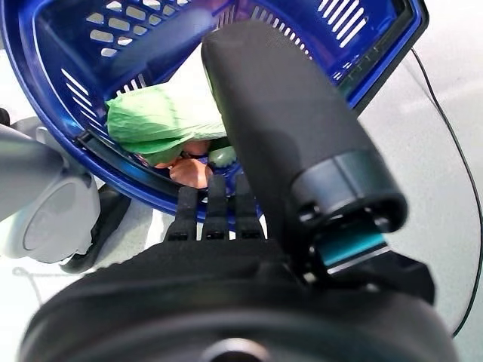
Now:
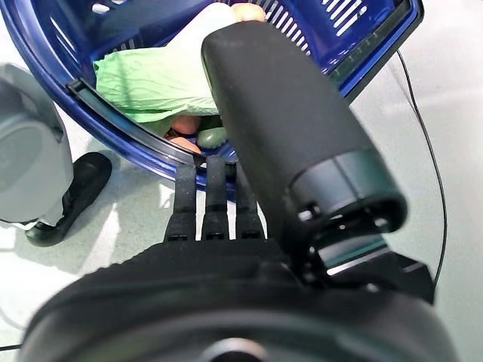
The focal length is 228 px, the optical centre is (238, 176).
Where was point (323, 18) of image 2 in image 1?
[325, 30]
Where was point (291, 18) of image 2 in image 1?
[294, 33]
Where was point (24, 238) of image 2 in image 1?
[59, 267]
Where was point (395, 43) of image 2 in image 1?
[401, 52]
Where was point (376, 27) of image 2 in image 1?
[380, 37]
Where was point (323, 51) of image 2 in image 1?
[328, 63]
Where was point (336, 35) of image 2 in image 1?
[340, 46]
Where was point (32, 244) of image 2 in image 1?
[66, 272]
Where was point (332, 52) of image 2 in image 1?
[337, 63]
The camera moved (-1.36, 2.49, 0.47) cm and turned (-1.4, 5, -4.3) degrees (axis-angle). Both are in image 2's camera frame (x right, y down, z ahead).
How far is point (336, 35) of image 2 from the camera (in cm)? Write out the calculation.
Same point in image 1: (340, 46)
Lens distortion: small
Without the rotation = (340, 46) rotated by (1.4, -5, 4.3) degrees = (327, 51)
Disparity in y = 51 - 35 = 16 px
Pixels from centre = 51 - 176 = -125 px
Depth = (focal length * move down - pixels from centre * move ahead) / disparity = (228 * 2.49 - (-125) * 0.47) / 16 = (567.72 - (-58.75)) / 16 = 626.47 / 16 = 39.2 cm
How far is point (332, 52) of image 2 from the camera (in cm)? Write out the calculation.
Same point in image 1: (337, 63)
Lens distortion: small
Without the rotation = (337, 63) rotated by (1.4, -5, 4.3) degrees = (323, 67)
Disparity in y = 67 - 52 = 15 px
Pixels from centre = 67 - 176 = -109 px
Depth = (focal length * move down - pixels from centre * move ahead) / disparity = (228 * 2.49 - (-109) * 0.47) / 15 = (567.72 - (-51.23)) / 15 = 618.95 / 15 = 41.3 cm
